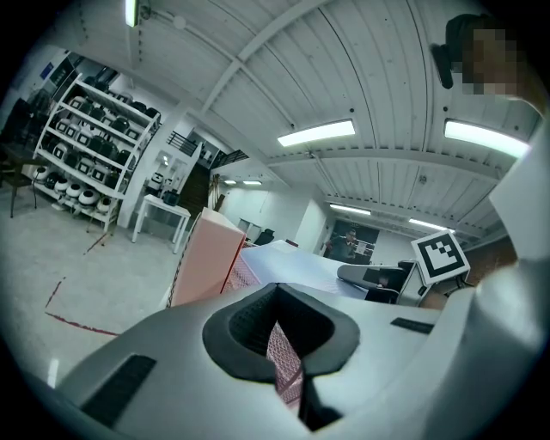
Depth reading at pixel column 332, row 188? 3.60 metres
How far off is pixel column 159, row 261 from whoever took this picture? 1.55 metres
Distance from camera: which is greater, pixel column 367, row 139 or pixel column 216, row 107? pixel column 216, row 107
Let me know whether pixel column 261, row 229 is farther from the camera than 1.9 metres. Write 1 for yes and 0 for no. 1
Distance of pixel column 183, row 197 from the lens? 4.50 metres
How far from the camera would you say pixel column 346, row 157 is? 1.95 metres
